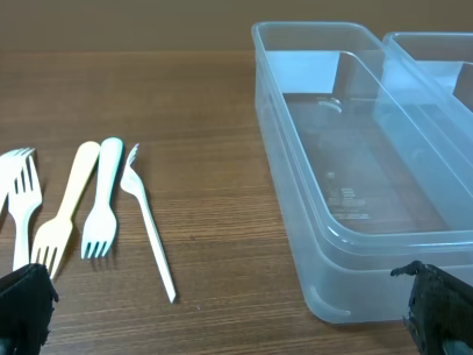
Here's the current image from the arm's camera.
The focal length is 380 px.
fingers to the forks seen at (59, 218) forward along the tool axis - 0.18 m.
the forks seen at (59, 218) left-right relation to gripper - Left.
